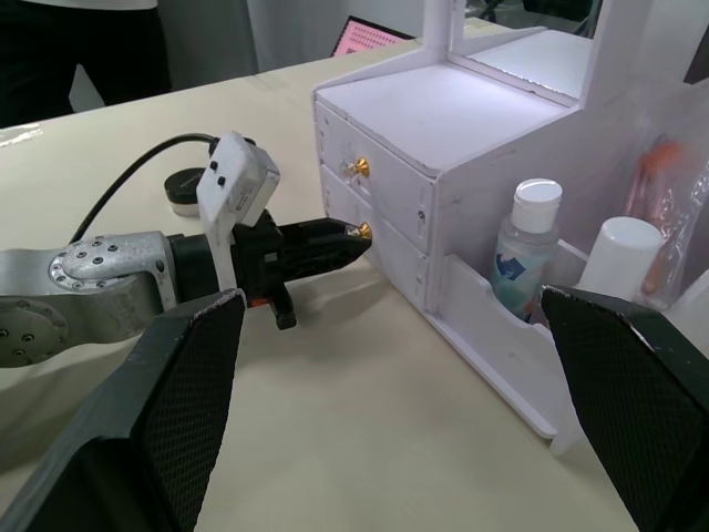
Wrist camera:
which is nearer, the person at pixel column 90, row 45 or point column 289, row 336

point column 289, row 336

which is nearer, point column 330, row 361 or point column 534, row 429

point column 534, row 429

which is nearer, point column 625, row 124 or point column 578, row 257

point column 578, row 257

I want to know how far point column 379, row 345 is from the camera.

Somewhere near 28.1 cm.

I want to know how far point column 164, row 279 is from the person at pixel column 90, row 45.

My estimate is 85.9 cm.

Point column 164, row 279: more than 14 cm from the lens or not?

Yes

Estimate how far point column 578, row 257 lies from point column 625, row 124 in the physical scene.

It's about 11.0 cm.

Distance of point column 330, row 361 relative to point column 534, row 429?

About 12.1 cm.

